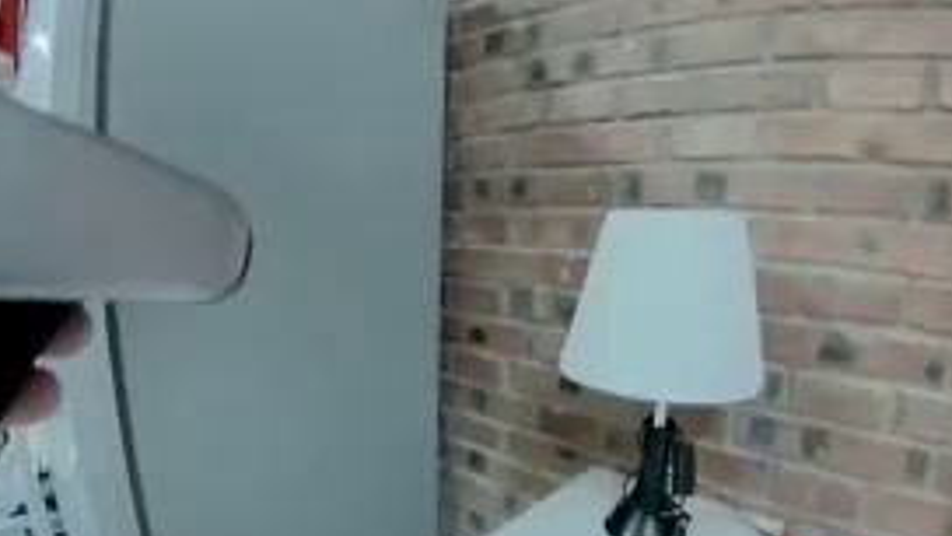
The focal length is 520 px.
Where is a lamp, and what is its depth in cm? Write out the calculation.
Pixel: (666, 327)
Edge pixels: (579, 383), (761, 383)
Size in the image = 761 - 579 = 182 px
Physical size ≈ 17.7 cm
Depth = focal length × physical size / size in the image = 520 × 17.7 / 182 = 50.6 cm
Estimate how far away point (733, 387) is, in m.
0.457
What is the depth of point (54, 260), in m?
0.073
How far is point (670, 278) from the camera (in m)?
0.468
